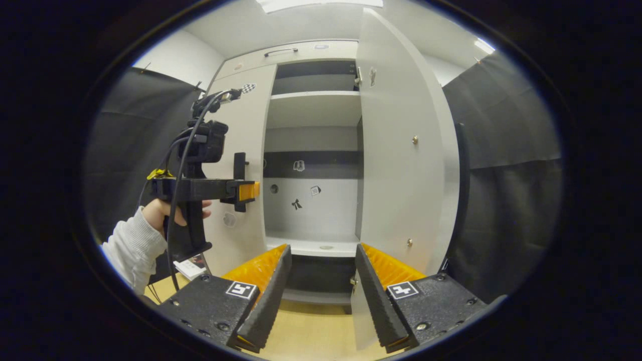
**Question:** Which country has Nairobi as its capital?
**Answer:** Kenya

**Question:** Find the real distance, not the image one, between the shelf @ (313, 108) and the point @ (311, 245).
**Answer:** ~46.2cm

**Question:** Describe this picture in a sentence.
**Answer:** A fisheye view past two gripper jaws shows a pale cabinet with an open door and shelves inside, while a hand on the left holds a black device.

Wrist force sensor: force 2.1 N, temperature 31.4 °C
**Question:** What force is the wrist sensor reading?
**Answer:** 2.1 N

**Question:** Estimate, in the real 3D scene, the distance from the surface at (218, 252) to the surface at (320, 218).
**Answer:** It comes to 39.8cm.

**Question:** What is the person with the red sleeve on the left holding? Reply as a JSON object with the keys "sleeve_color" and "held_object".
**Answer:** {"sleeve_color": "white, not red", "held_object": "a black handheld device with cables"}

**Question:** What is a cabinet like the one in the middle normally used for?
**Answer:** It is used for storing things on shelves behind doors.

